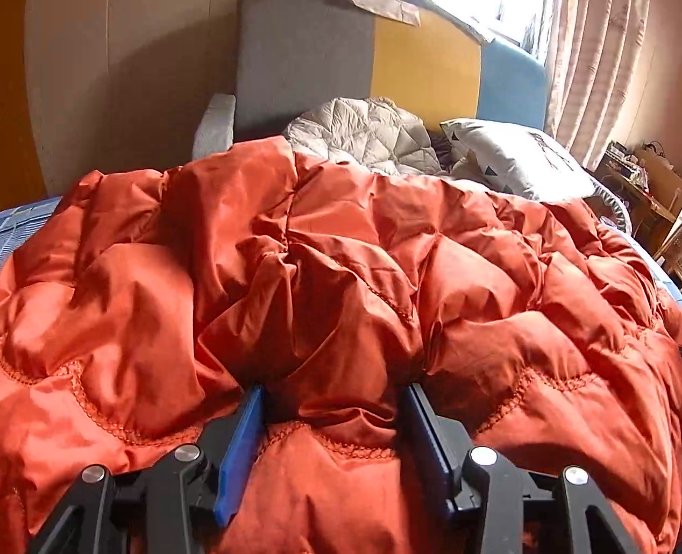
estimated depth of the pale quilt near (369, 130) ... 73 cm
Euclidean the pillow near (509, 157)–the spot at pixel (480, 71) ... 46 cm
distance camera to the spot at pixel (592, 254) ... 22 cm
farther item, the spot at pixel (418, 109) vs the pillow near (509, 157) ... the spot at pixel (418, 109)
nearer item, the spot at pixel (501, 432) vs the spot at pixel (162, 145) ... the spot at pixel (501, 432)
